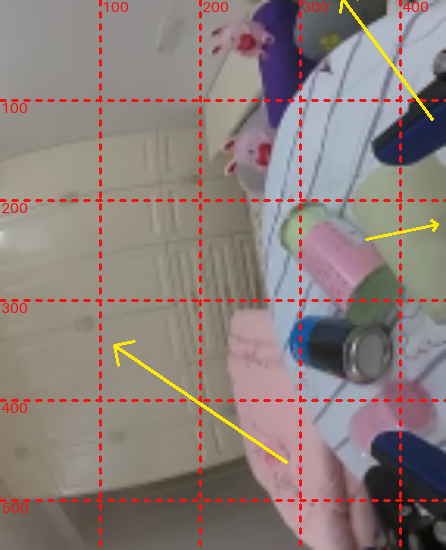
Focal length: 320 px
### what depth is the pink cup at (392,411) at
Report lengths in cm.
around 21.6 cm

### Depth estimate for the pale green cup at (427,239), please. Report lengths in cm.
around 15.4 cm

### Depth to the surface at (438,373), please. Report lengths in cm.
around 21.4 cm

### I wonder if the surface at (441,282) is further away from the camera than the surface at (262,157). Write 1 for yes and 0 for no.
0

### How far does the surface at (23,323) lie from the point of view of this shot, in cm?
around 175.3 cm

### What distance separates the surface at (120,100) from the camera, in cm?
around 152.0 cm

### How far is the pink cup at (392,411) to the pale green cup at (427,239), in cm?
around 15.1 cm

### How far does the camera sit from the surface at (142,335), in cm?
around 194.7 cm

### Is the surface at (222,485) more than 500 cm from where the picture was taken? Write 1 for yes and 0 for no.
0

